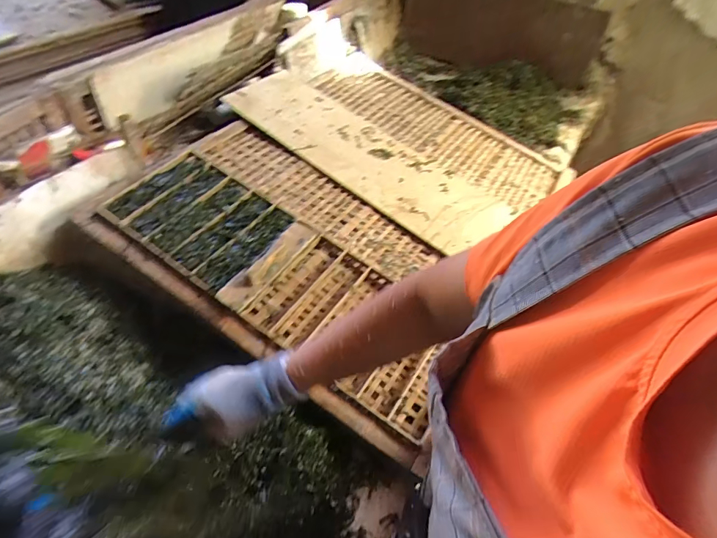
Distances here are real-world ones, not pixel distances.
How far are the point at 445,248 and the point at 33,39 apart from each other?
1.501m

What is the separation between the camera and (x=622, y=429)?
0.605ft

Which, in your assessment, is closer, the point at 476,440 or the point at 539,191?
the point at 476,440

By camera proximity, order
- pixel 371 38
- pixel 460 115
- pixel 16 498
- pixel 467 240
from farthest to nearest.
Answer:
pixel 371 38 → pixel 460 115 → pixel 467 240 → pixel 16 498

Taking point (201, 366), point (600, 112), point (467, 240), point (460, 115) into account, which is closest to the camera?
point (201, 366)

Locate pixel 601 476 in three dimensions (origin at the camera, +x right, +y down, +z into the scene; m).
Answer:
(0.113, 0.096, 0.189)

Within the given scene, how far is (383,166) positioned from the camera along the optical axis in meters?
1.000

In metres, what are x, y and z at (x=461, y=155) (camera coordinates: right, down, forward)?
(0.281, -0.309, 1.113)

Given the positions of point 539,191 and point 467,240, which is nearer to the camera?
point 467,240

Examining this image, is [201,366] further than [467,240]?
No

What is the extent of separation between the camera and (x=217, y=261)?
73.4 centimetres

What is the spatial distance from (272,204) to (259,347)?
31.6 centimetres

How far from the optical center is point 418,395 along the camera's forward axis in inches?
26.72

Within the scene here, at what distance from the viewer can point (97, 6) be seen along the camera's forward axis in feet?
5.138

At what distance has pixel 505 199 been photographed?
3.414 ft

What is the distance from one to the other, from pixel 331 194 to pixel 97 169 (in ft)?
1.572

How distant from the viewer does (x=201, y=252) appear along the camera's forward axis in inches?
29.03

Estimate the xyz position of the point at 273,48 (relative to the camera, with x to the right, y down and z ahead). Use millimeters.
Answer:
(-237, -612, 1133)

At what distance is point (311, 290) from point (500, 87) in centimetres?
113.7

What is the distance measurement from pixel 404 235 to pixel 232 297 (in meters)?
0.390

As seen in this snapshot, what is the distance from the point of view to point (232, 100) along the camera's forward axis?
1019 millimetres

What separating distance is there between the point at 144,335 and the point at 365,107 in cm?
81.6

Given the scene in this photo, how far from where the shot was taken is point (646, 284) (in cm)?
20.1
